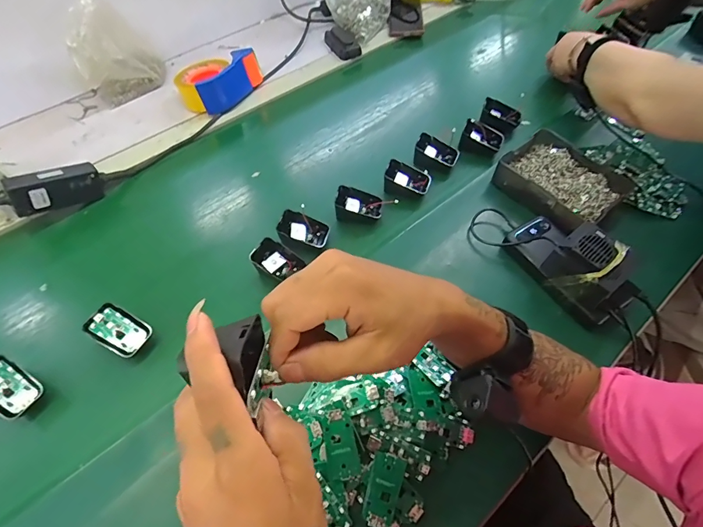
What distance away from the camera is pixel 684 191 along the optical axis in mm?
605

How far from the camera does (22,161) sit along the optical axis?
27.27 inches

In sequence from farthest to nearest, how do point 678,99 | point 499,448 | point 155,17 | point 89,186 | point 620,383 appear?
point 155,17 → point 89,186 → point 678,99 → point 499,448 → point 620,383

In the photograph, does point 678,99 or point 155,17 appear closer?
point 678,99

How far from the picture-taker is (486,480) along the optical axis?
1.306 ft

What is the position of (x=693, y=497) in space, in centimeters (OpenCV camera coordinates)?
(23.4, 16.0, 27.0)

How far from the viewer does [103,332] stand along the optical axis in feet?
1.528

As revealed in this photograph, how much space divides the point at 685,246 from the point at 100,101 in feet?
3.488

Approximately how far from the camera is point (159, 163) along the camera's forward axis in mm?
711

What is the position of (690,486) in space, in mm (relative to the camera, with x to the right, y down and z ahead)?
(234, 154, 272)

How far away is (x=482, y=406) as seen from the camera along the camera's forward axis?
27.8 centimetres

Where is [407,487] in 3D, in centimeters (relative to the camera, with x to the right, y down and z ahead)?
(5.5, 22.2, 39.1)

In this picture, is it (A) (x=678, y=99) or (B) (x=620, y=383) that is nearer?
(B) (x=620, y=383)

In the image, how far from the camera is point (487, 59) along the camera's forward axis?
86.0 centimetres

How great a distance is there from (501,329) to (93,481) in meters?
0.446

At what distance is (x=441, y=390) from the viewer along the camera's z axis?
1.412ft

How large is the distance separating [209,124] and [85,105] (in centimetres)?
27.1

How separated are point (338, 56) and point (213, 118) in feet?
0.992

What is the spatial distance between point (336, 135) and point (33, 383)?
557 mm

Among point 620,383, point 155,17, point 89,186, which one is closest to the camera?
point 620,383

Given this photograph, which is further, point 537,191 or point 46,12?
point 46,12

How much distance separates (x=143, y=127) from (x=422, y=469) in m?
0.737

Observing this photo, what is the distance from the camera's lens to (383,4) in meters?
0.889
